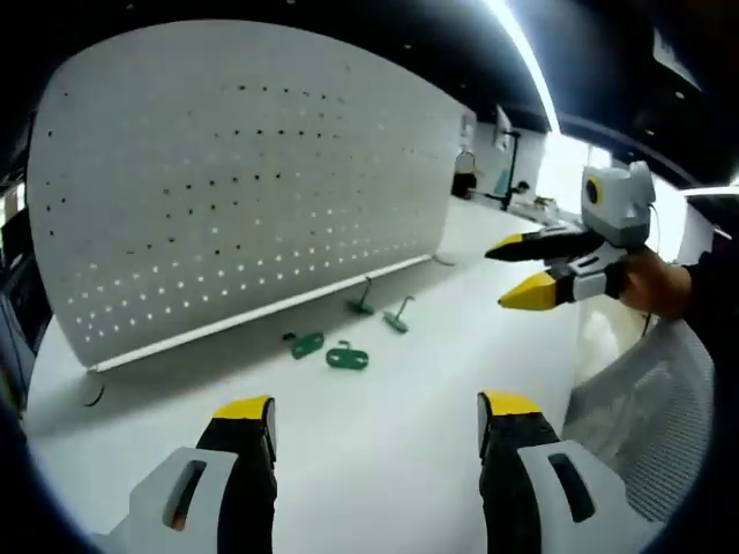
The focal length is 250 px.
depth to the spot at (506, 260) ... 24 cm
excess range of the spot at (531, 135) relative to the spot at (534, 266) ... 290 cm
the spot at (412, 129) depth (from camera) ... 35 cm
